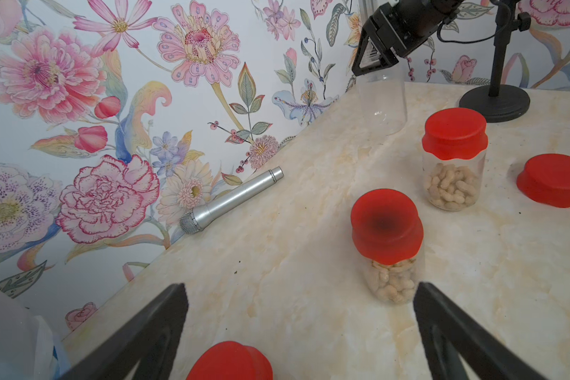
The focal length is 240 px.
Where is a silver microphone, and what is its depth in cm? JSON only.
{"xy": [197, 219], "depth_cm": 48.3}
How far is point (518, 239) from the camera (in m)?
0.299
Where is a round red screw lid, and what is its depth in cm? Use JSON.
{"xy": [230, 361], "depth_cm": 19.3}
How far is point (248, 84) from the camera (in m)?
0.526
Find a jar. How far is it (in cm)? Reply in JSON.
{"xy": [456, 138], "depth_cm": 27.5}
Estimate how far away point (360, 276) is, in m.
0.330
